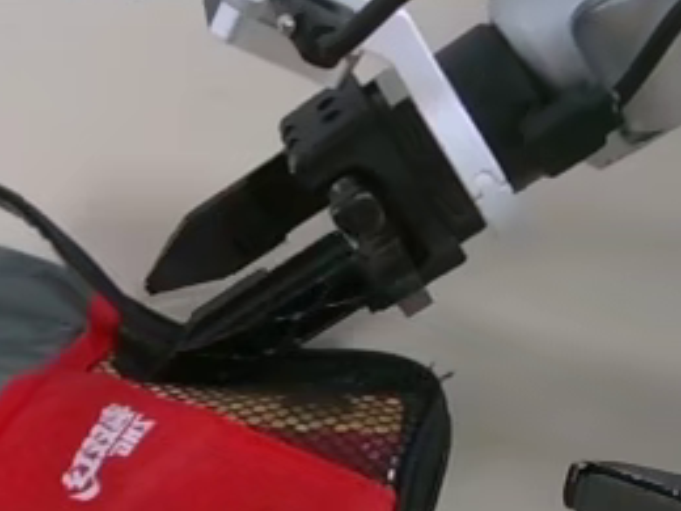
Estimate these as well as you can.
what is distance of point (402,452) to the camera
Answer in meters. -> 0.282 m
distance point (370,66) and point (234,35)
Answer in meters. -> 0.036 m
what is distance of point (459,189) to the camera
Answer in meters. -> 0.288 m
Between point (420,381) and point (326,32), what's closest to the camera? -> point (326,32)
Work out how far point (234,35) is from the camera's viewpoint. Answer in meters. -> 0.273 m
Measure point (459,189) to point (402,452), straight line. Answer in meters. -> 0.071 m
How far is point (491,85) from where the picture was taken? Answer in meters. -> 0.293 m
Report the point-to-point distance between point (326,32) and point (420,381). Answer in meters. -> 0.104 m
